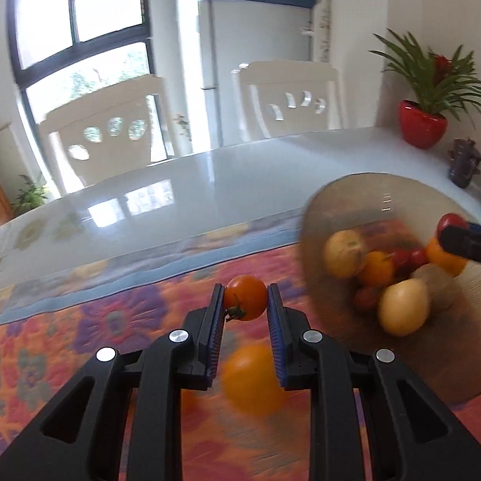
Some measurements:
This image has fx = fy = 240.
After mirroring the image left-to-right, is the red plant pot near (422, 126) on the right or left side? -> Left.
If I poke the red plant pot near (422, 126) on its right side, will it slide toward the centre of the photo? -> Yes.
